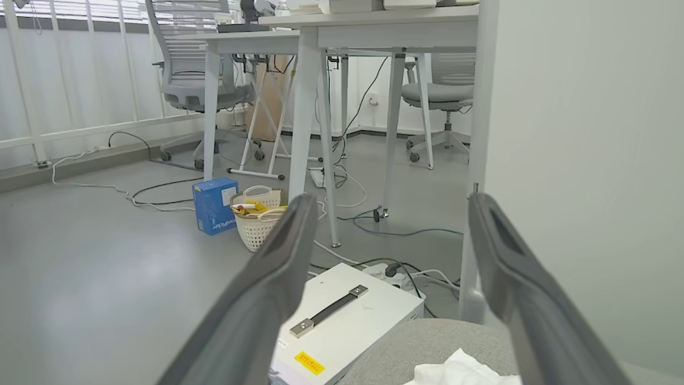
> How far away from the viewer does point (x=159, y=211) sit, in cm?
approx. 187.4 centimetres
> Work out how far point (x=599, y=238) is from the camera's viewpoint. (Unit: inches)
approx. 21.3 inches
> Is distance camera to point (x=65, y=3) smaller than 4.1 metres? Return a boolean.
true
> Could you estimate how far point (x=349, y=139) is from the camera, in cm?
approx. 327.6 centimetres
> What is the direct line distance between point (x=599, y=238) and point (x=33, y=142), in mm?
approx. 2844 millimetres
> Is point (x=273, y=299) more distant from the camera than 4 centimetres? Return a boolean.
true
